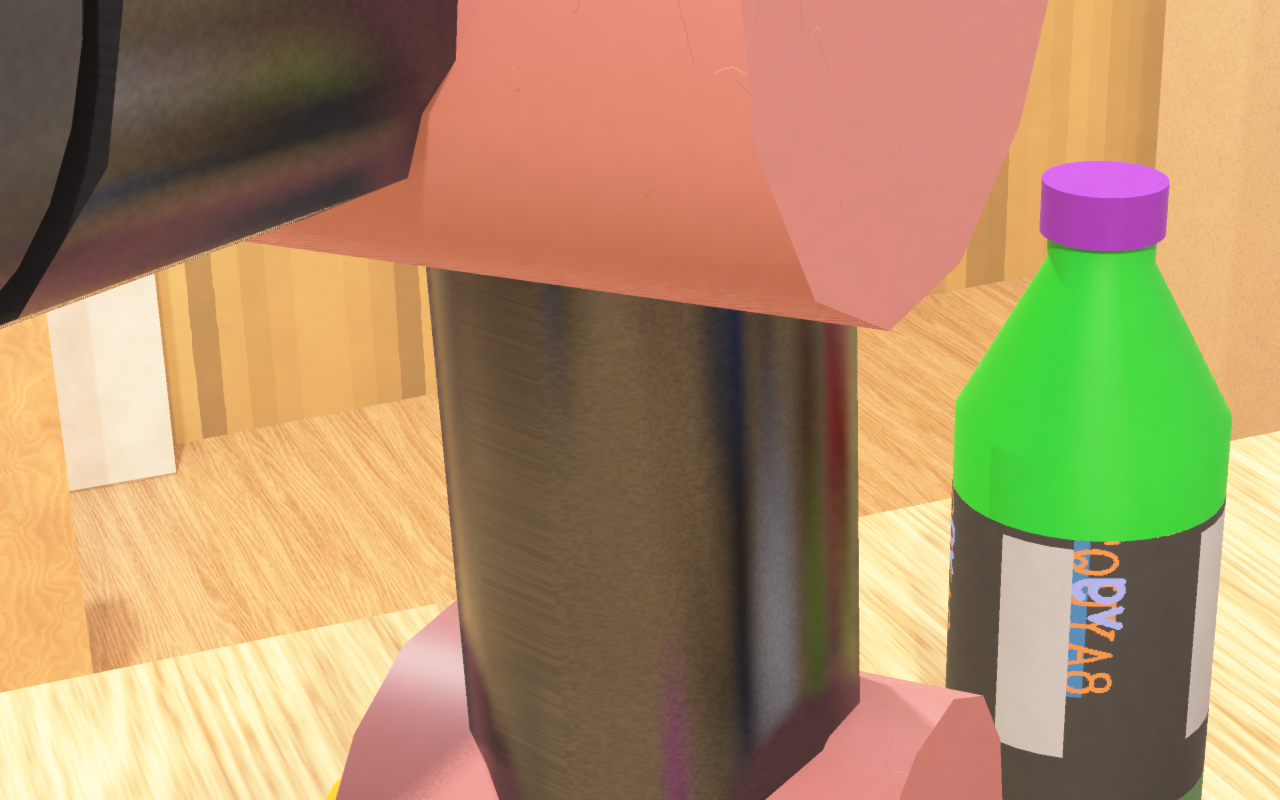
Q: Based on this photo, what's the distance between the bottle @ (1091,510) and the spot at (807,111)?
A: approx. 39.4 centimeters
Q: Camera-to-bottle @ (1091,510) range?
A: approx. 54.8 centimeters
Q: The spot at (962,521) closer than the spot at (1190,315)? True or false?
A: true
